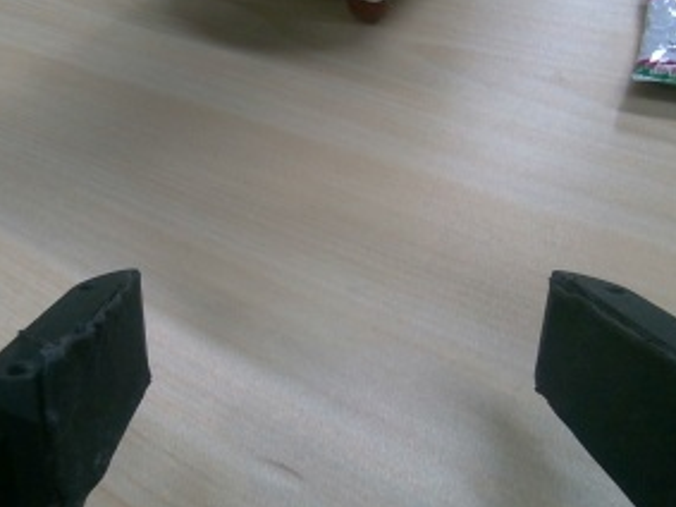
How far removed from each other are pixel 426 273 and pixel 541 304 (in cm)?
2.9

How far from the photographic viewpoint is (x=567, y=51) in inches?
7.86

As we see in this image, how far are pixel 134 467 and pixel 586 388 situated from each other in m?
0.091

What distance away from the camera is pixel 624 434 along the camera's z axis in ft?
0.257

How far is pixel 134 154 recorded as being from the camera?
17.2cm

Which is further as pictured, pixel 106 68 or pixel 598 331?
pixel 106 68

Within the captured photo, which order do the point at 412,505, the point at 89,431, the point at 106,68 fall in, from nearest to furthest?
the point at 89,431
the point at 412,505
the point at 106,68

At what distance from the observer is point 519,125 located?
0.175 m

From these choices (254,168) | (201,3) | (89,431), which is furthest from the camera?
(201,3)

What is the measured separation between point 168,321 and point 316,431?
48 mm

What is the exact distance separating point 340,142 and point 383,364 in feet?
0.262

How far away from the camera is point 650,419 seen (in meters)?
0.074

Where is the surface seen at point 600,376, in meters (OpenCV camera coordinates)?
(0.040, 0.019, 0.083)

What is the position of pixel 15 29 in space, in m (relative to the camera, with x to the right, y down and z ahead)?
(-0.150, -0.104, 0.229)

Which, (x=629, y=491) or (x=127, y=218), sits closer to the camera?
(x=629, y=491)

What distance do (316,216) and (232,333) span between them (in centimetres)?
4.4

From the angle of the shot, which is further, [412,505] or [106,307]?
[412,505]

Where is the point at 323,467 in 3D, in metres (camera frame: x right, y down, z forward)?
(-0.003, 0.046, 0.110)

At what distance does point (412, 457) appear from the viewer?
0.366 ft

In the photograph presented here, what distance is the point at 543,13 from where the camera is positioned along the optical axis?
0.216m

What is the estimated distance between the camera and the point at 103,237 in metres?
0.150

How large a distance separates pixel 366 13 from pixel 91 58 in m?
0.116

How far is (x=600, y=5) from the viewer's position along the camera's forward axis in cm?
21.8
